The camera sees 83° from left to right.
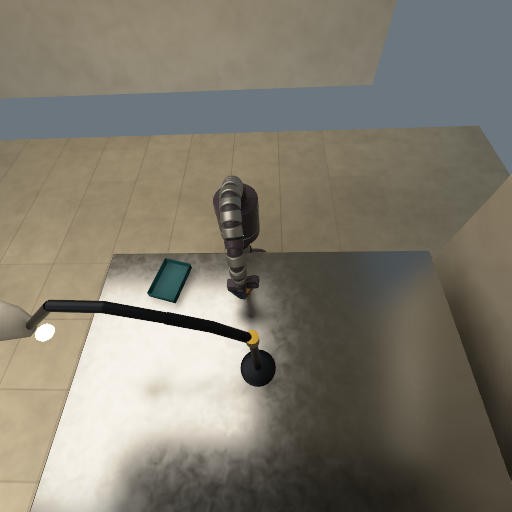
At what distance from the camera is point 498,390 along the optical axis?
173.4cm

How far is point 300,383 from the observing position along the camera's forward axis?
147.6 centimetres

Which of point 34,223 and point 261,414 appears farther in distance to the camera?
point 34,223

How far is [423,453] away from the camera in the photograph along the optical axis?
1.30m

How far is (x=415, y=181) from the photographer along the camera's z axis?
338.8cm

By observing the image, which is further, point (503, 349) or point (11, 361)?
point (11, 361)

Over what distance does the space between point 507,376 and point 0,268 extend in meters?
4.39

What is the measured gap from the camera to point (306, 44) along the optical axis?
404.7cm

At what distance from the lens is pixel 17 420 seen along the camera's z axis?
2.25 m

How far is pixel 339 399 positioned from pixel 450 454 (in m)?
0.51

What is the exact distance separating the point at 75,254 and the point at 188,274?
1943mm

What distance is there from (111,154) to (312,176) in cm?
271.6

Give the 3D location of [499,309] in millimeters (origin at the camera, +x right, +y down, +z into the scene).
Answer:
(1460, 321, 1720)

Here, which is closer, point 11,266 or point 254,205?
point 254,205

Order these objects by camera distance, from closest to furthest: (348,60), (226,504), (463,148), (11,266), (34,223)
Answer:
(226,504) < (11,266) < (34,223) < (463,148) < (348,60)

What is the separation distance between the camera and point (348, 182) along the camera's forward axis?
11.250 ft

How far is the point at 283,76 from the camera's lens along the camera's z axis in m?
4.42

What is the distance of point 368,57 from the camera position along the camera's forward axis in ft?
13.69

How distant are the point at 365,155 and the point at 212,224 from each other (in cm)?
215.2

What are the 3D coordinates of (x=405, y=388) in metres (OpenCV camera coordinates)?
(0.751, 0.666, 1.442)

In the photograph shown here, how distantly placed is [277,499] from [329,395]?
490 mm

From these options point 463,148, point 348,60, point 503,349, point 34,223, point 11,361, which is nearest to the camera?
point 503,349

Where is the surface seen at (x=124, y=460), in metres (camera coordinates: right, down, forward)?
(-0.613, 0.954, 1.338)
